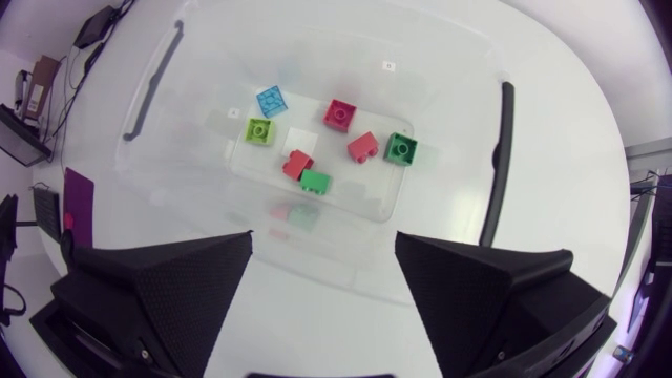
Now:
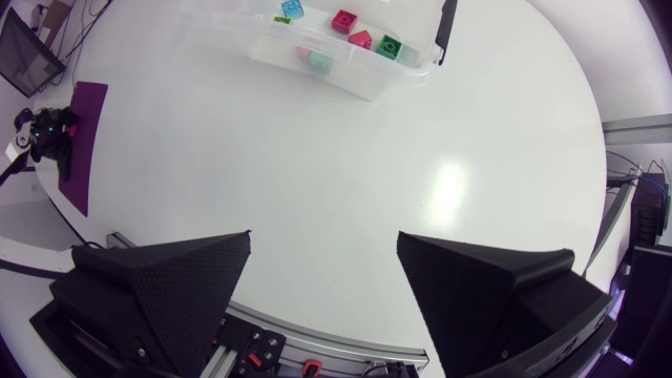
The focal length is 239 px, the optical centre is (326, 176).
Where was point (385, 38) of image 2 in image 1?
[396, 137]
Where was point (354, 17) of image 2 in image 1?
[352, 109]
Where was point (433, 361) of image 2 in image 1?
out of view
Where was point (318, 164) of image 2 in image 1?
[328, 298]
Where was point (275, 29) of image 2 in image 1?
hidden
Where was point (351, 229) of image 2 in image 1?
[368, 350]
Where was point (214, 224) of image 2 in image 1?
[229, 345]
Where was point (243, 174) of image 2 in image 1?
[248, 307]
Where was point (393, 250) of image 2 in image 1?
[412, 360]
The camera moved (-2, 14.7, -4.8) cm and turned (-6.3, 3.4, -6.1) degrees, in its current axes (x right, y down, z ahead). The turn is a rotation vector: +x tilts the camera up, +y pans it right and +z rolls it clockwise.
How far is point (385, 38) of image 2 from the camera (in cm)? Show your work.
In image 1: (396, 137)
Lens distortion: too large to triangulate
Depth ≈ 32.2 cm
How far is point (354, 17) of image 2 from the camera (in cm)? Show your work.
In image 1: (352, 109)
Lens distortion: too large to triangulate
Depth ≈ 32.3 cm
